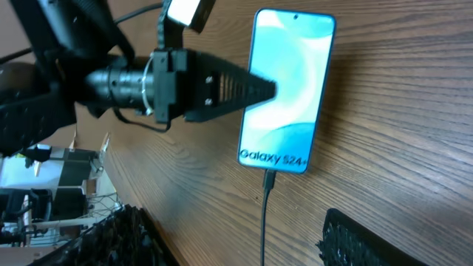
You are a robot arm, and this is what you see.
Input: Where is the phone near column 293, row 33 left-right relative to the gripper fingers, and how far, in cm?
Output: 5.3cm right
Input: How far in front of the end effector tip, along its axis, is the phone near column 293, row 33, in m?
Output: Around 0.167m
